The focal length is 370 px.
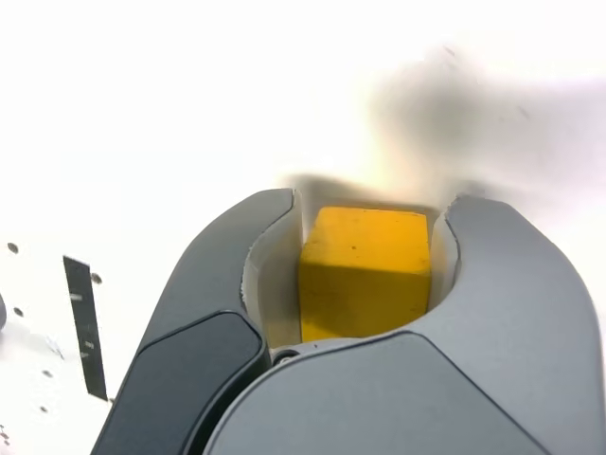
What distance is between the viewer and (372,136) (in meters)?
0.149

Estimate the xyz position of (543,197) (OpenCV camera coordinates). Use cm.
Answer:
(9.5, -1.2, 14.2)

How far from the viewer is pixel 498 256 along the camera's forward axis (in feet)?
0.250

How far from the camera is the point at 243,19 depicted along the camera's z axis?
0.465 ft

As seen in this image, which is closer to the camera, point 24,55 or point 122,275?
point 24,55

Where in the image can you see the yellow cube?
[365,269]

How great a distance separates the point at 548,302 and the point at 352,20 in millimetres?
113

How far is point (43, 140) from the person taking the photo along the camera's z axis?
197 millimetres

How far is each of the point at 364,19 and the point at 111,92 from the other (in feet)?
0.392

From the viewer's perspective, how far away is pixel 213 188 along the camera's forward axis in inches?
7.15

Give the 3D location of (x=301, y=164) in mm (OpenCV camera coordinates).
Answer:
(0, -28, 163)

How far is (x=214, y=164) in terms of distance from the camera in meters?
0.175

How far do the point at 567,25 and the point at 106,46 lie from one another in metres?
0.178

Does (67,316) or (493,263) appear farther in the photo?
(67,316)

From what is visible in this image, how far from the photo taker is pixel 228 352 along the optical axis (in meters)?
0.067

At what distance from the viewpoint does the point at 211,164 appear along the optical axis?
0.176 meters

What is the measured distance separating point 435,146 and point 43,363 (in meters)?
0.351

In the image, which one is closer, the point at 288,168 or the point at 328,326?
the point at 328,326
